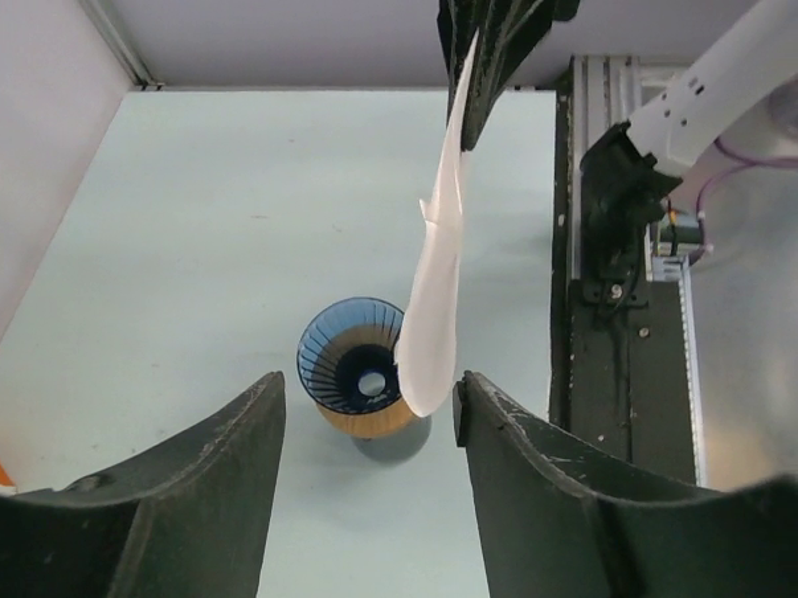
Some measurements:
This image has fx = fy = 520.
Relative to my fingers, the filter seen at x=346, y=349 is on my left.
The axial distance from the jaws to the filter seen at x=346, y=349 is 7in.
